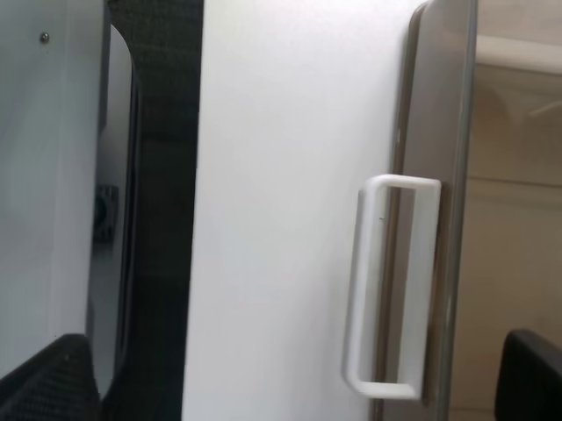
range to the white loop handle @ [357, 281]:
233 millimetres
point [162, 208]/point [118, 189] farther from lens:
point [162, 208]
further back: point [529, 29] or point [19, 211]:
point [19, 211]
point [367, 203] depth:
234 millimetres
depth excess of point [63, 80] over point [435, 224]:
186 millimetres
3D dist the white loop handle @ [357, 281] to point [367, 203]:
35 millimetres
point [435, 224] distance from point [19, 211]:
323 millimetres
